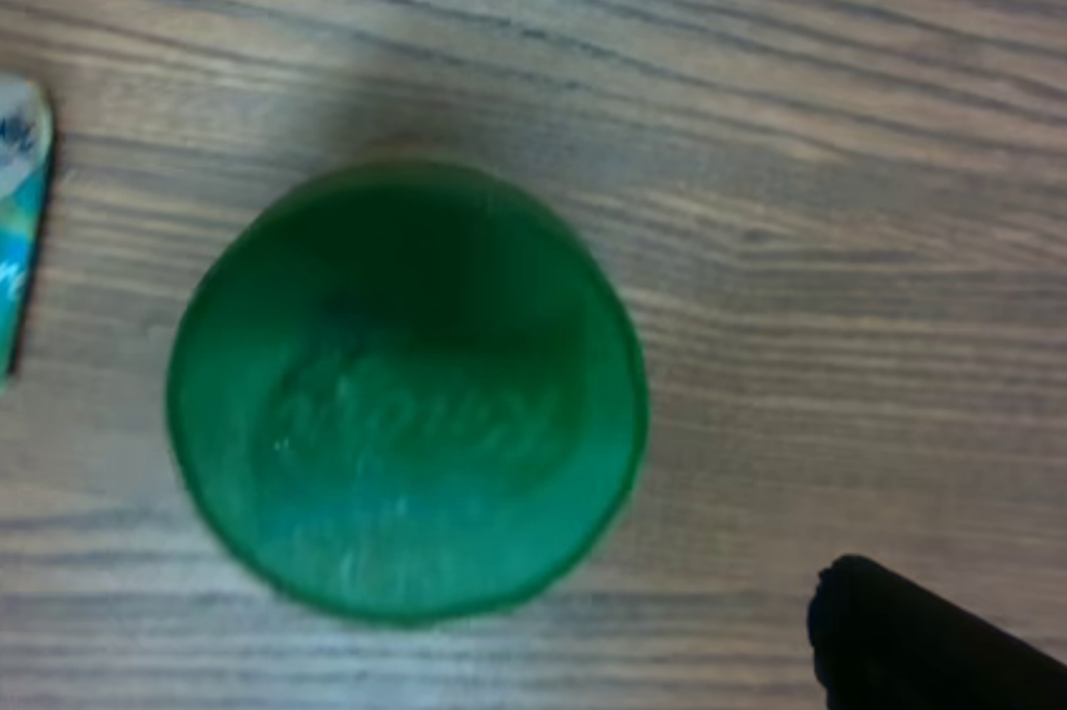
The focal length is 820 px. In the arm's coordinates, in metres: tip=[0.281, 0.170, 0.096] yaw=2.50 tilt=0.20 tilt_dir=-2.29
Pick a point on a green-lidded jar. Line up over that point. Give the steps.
Green-lidded jar: at (410, 395)
Going straight down, the gripper lands at: (419, 510)
Error right in the image ~ -0.001 m
Error up in the image ~ 0.017 m
Image right, in the arm's axes = (cos(yaw), sin(yaw)) = (cos(2.50), sin(2.50)) = (-0.801, 0.598)
Image up, in the arm's axes = (-sin(yaw), cos(yaw)) = (-0.598, -0.801)
Move = error right * image right + error up * image up = -0.001 * (-0.801, 0.598) + 0.017 * (-0.598, -0.801) = (-0.009, -0.014) m
Target = tip + move = (0.281, 0.170) + (-0.009, -0.014) = (0.272, 0.156) m
Distance to move = sqrt((-0.009)**2 + (-0.014)**2) = 0.017 m
Lined up before the move (within 0.02 m)? 0.017 < 0.02, so yes
